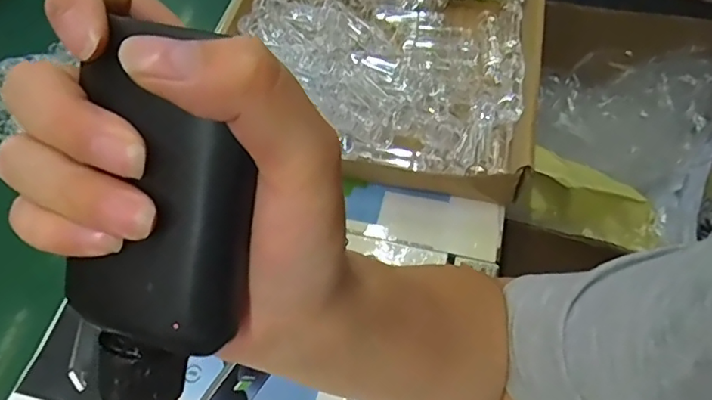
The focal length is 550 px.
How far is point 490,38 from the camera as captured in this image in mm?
568

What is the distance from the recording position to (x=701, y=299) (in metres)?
0.24

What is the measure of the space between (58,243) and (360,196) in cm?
35.2

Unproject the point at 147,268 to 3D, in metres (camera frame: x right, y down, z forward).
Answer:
(-0.057, 0.019, 0.150)

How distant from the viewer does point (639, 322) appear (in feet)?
0.85

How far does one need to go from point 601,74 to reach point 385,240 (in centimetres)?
43.4

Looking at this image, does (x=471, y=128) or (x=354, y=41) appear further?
(x=354, y=41)

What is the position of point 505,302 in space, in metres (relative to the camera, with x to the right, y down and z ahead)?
(0.090, 0.061, 0.333)

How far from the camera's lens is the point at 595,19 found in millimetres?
746

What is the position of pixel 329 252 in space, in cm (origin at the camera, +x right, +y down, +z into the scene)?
(-0.8, 1.5, 15.7)

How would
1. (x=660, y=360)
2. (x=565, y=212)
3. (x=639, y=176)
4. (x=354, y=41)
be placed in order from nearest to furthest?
1. (x=660, y=360)
2. (x=354, y=41)
3. (x=565, y=212)
4. (x=639, y=176)

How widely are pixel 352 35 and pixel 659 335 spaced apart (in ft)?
1.35

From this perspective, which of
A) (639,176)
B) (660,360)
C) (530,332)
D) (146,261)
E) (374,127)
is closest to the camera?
(146,261)

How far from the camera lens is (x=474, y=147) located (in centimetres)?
48.2

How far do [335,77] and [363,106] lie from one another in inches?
1.38

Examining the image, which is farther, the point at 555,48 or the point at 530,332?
the point at 555,48

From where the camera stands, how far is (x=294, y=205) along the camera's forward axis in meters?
0.15

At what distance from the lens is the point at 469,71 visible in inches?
21.62

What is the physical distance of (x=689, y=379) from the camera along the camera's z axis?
0.790ft

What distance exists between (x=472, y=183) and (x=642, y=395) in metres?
0.22

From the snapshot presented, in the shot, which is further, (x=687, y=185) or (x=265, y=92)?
(x=687, y=185)

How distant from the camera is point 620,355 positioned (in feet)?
0.86

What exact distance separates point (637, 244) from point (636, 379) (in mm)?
399
